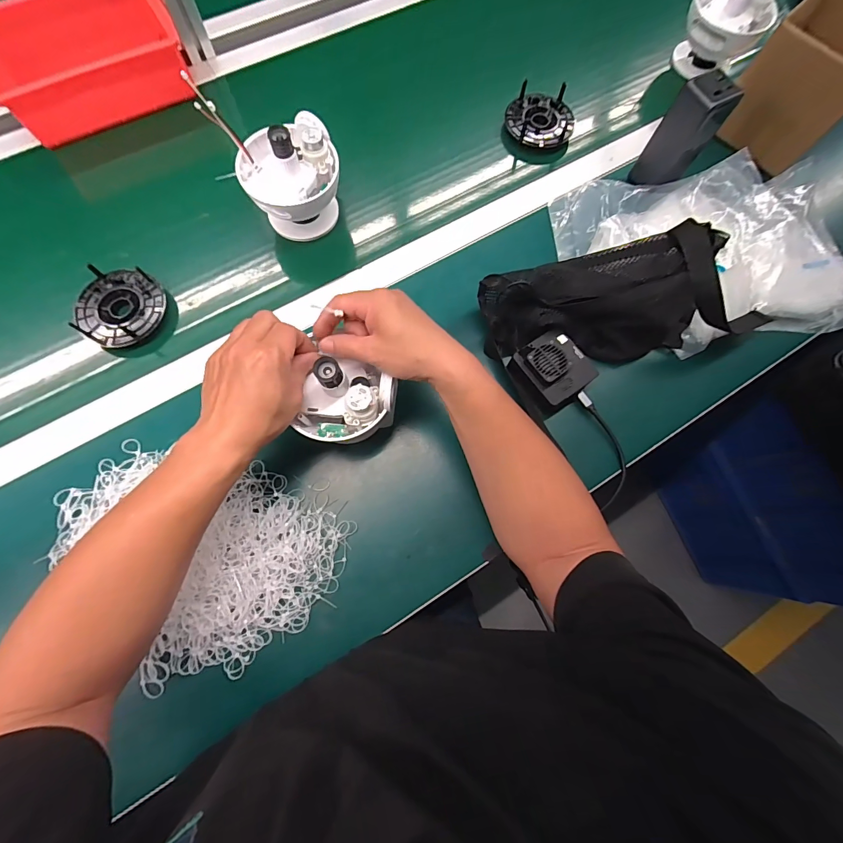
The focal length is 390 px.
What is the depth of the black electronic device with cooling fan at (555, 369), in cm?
45.8
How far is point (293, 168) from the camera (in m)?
0.433
